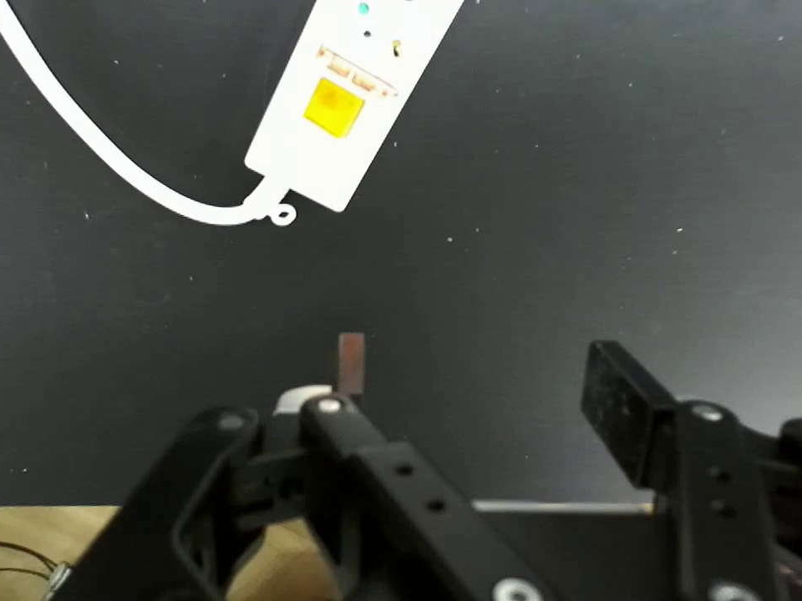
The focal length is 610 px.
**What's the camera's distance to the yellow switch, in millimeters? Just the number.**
256

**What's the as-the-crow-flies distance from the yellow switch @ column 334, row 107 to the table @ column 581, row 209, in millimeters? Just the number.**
145

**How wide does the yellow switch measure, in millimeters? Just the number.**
20

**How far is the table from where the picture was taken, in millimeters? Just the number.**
321

